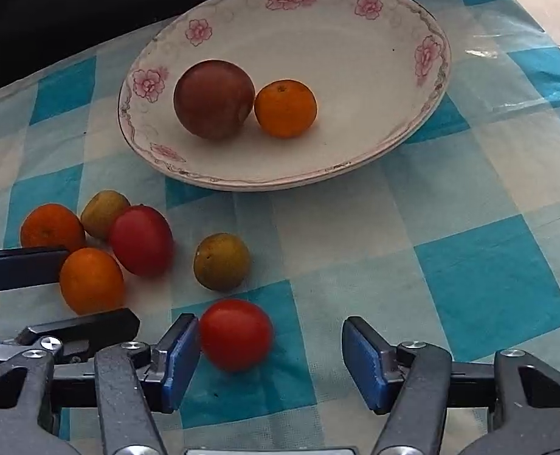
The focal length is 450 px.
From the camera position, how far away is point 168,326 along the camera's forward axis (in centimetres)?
19.2

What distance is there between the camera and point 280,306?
18.7 centimetres

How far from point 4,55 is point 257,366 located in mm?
363

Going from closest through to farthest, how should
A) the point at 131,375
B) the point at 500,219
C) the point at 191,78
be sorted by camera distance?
the point at 131,375 < the point at 500,219 < the point at 191,78

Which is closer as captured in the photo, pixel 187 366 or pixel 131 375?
pixel 131 375

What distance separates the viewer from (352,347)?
0.120 metres

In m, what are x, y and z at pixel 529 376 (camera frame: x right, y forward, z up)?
(0.051, 0.078, -0.030)

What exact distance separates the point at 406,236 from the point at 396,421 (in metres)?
0.134

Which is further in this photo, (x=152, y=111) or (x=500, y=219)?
(x=152, y=111)

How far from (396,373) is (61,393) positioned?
0.243ft

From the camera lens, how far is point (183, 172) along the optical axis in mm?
196

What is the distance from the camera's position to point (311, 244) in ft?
0.657

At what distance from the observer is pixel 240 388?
17.1 centimetres

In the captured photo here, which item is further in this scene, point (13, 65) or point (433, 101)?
point (13, 65)

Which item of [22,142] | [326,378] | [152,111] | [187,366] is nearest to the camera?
[187,366]

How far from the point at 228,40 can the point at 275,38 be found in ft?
0.103

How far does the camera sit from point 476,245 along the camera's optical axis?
0.183 metres

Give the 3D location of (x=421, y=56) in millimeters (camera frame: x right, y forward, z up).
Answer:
(77, 224, 92)

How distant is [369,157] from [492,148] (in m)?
0.079

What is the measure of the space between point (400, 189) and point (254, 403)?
0.382 feet

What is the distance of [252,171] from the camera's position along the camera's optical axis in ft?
0.717

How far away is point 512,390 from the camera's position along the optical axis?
71mm

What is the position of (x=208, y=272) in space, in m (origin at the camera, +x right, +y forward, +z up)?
(-0.030, 0.186, -0.019)
